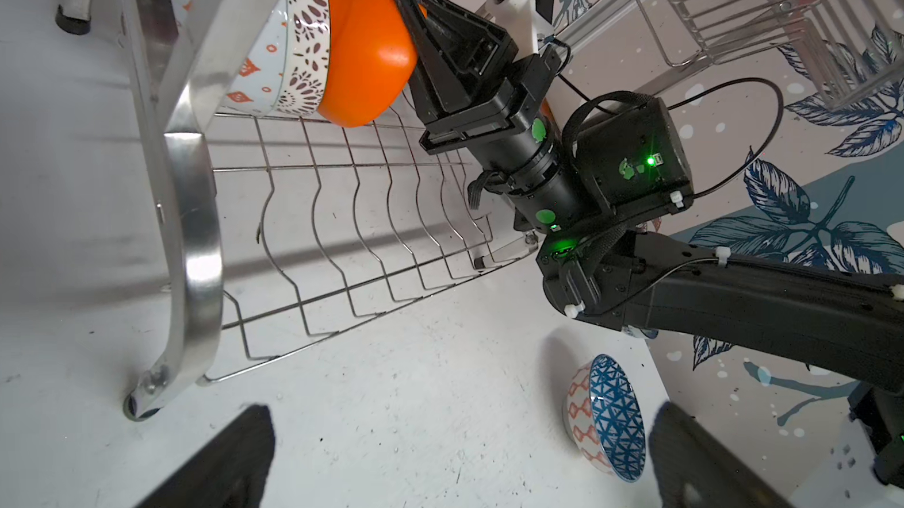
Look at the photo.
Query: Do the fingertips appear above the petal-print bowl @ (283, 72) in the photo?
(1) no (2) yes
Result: 1
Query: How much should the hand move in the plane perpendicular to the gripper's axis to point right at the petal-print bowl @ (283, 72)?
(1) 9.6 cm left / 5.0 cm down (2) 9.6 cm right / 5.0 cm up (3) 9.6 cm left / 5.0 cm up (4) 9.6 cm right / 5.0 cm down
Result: 3
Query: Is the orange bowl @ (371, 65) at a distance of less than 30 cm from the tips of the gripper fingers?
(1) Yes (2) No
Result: 1
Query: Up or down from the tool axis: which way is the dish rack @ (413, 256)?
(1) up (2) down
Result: 2
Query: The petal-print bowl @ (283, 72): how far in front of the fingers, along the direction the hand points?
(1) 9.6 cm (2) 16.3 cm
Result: 2
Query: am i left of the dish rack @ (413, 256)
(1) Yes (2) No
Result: 2
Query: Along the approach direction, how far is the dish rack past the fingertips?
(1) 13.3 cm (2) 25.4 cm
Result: 2
